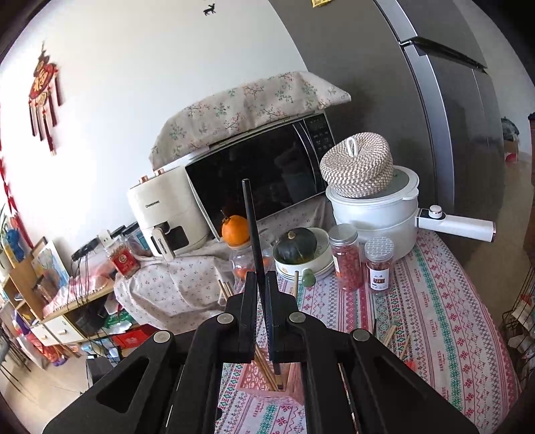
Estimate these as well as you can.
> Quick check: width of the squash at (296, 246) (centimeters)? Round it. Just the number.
10
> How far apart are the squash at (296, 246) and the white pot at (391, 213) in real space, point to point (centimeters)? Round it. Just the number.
23
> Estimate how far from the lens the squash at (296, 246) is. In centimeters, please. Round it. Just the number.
48
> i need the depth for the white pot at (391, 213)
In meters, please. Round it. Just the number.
0.35
